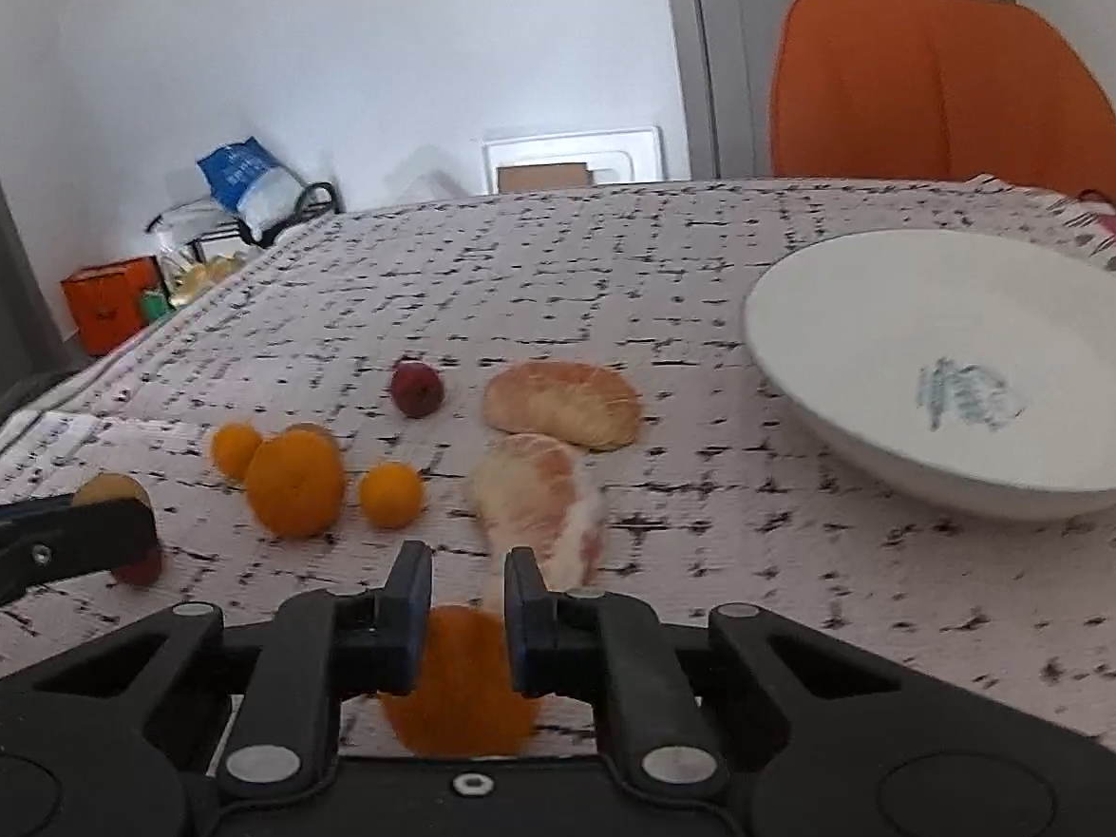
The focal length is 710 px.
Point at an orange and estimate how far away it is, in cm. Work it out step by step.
Pixel: (297, 482)
Opposite edges: (295, 430), (295, 538)
Span in the image = 538 − 430 = 108 px
Actual span ≈ 4.0 cm
Depth = focal length × actual span / span in the image = 710 × 4.0 / 108 = 26.3 cm
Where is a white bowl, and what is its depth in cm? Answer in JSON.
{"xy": [999, 378], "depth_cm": 24.4}
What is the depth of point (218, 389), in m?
0.38
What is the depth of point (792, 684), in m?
0.07
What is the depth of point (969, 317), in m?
0.28
